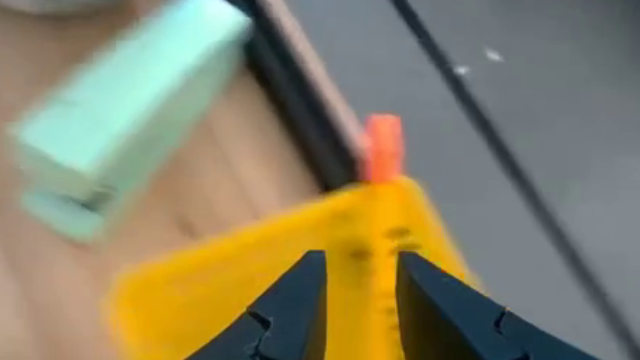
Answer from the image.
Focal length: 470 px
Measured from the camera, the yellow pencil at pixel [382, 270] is 18.2cm away.
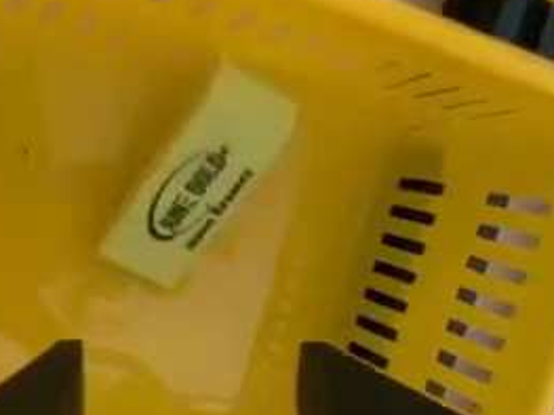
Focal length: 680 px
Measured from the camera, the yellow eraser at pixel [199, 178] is 14.4cm away.
